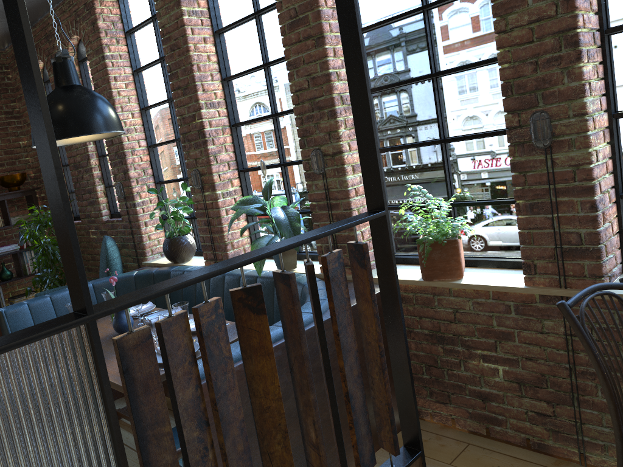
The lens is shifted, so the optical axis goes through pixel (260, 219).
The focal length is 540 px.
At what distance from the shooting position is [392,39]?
2925mm

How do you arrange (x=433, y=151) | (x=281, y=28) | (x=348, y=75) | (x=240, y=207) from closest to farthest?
(x=348, y=75) → (x=433, y=151) → (x=281, y=28) → (x=240, y=207)

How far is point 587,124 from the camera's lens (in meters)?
2.08

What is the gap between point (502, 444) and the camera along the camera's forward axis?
2624mm

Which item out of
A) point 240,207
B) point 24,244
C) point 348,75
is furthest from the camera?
point 24,244

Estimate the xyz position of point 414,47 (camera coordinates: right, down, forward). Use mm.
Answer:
(811, -915, 2842)

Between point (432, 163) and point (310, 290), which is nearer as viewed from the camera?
point (310, 290)

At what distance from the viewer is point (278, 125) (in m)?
3.70

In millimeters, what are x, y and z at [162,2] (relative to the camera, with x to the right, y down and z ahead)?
(-711, -1573, 3875)

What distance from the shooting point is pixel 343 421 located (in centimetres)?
258

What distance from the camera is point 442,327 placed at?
8.99 feet

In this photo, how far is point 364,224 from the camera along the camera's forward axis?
3.09 m

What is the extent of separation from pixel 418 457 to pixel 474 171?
71.6 inches

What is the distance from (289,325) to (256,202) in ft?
8.39

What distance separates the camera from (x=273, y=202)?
3.71 metres

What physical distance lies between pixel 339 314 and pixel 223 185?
2.89 meters

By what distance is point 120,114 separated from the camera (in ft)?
15.6

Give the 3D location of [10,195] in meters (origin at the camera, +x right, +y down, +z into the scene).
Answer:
(-2.80, -0.27, 5.99)

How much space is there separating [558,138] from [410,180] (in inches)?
37.3

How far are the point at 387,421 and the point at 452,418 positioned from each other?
1.86 m

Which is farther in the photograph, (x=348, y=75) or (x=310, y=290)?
(x=348, y=75)

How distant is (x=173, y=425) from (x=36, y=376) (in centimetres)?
294

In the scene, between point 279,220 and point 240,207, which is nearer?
point 279,220
